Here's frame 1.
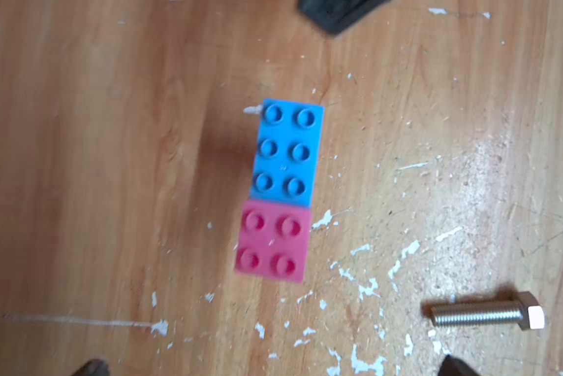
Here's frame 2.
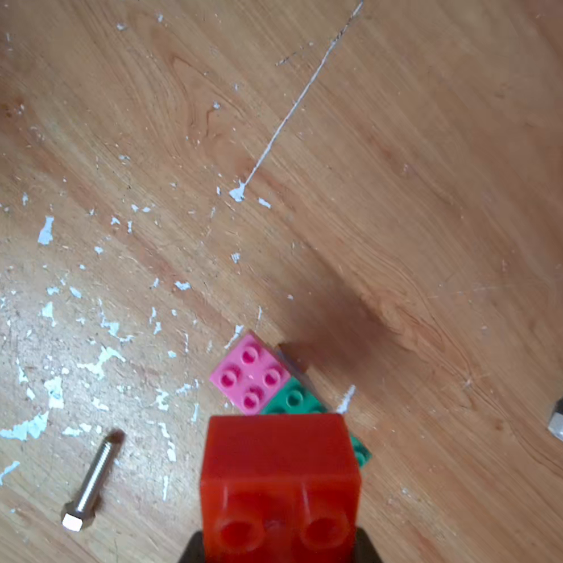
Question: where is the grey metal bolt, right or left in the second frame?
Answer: left

